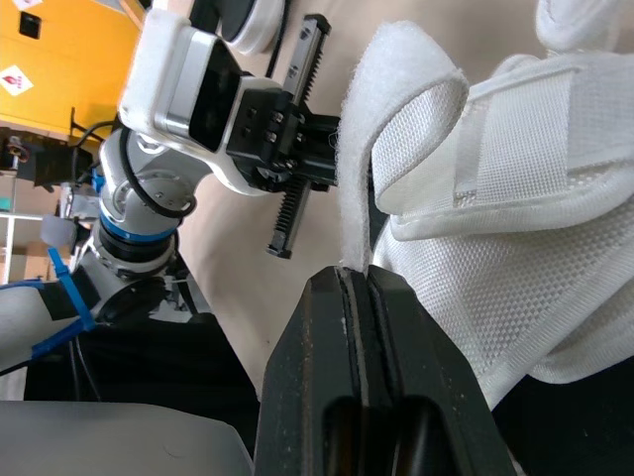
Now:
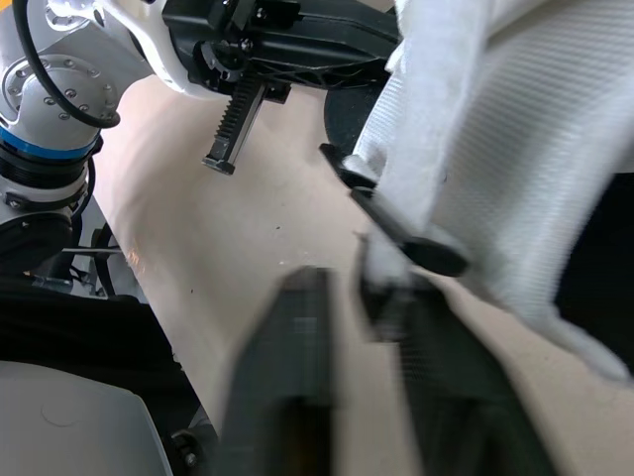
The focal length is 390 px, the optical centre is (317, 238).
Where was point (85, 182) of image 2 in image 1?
[173, 250]
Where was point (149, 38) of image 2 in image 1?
[216, 165]
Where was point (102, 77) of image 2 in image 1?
[181, 178]
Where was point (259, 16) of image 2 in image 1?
[299, 140]
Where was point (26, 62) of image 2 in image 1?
[127, 181]
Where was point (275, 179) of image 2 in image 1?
[328, 246]
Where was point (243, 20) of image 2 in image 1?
[287, 148]
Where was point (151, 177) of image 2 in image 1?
[223, 235]
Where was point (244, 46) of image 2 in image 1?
[290, 165]
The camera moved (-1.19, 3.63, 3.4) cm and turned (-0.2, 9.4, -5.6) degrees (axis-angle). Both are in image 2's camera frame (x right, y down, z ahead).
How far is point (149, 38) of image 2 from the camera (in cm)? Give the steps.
Same point in image 1: (216, 165)
Lens distortion: small
Corrected for the turn = (216, 165) rotated by (0.2, -9.4, 5.6) degrees = (152, 146)
Disparity in y = 146 − 38 = 108 px
Pixels from centre = 146 − 238 = -92 px
Depth = (focal length × move down − pixels from centre × move ahead) ÷ disparity = (390 × 3.63 − (-92) × 3.4) ÷ 108 = (1415.7 − (-312.8)) ÷ 108 = 1728.5 ÷ 108 = 16.0 cm
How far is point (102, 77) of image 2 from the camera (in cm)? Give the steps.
Same point in image 1: (181, 178)
Lens distortion: small
Corrected for the turn = (181, 178) rotated by (0.2, -9.4, 5.6) degrees = (111, 155)
Disparity in y = 155 − 77 = 78 px
Pixels from centre = 155 − 238 = -83 px
Depth = (focal length × move down − pixels from centre × move ahead) ÷ disparity = (390 × 3.63 − (-83) × 3.4) ÷ 78 = (1415.7 − (-282.2)) ÷ 78 = 1697.9 ÷ 78 = 21.8 cm
